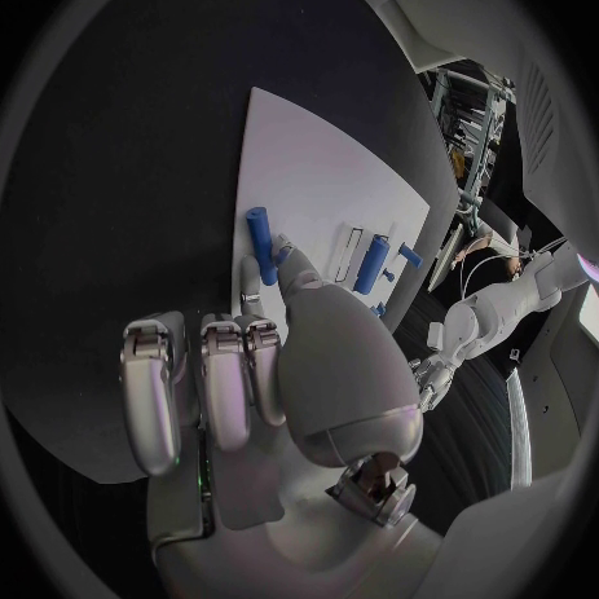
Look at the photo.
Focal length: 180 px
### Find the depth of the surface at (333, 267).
Approx. 20.1 centimeters

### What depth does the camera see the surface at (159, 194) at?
Approx. 7.4 centimeters

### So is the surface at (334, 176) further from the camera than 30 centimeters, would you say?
No

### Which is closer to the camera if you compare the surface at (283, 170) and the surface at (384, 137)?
The surface at (283, 170)

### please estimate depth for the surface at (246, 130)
Approx. 8.2 centimeters

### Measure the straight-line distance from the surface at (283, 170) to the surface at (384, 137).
Approx. 13.0 centimeters

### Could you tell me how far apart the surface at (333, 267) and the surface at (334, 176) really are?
Approx. 8.5 centimeters

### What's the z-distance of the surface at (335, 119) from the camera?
Approx. 11.0 centimeters

